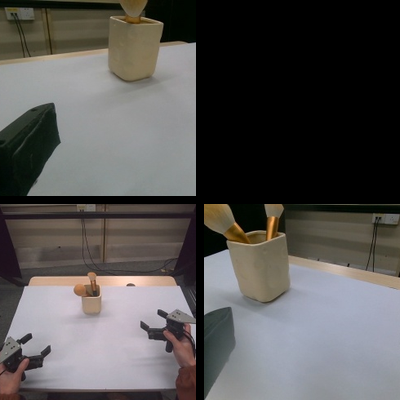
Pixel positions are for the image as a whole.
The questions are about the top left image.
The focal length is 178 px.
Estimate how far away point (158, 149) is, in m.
0.209
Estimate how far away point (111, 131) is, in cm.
22.8
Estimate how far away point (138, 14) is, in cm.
28.4
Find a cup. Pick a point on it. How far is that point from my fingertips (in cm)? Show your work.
Where the fingertips would meet: pixel (136, 109), depth ~ 11.4 cm
Cup: pixel (135, 48), depth ~ 31.1 cm
Ahead = object depth - fingertip depth = 31.1 - 11.4 = 19.7 cm
Right of the fingertips ~ 1.4 cm
Down from the fingertips ~ -9.4 cm
Distance = sqrt(ahead**2 + right**2 + down**2) = sqrt(19.7**2 + 1.4**2 + (-9.4)**2) = 21.9 cm
